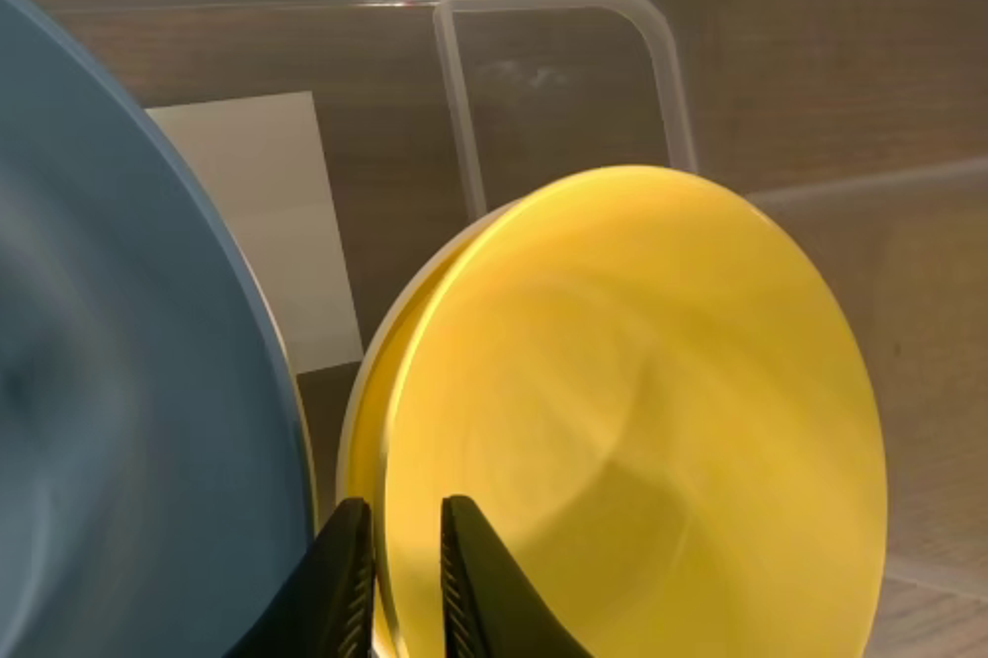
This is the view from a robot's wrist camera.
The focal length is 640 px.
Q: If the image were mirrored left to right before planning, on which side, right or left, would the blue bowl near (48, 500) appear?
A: Right
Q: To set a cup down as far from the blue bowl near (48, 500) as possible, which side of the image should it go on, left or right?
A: Right
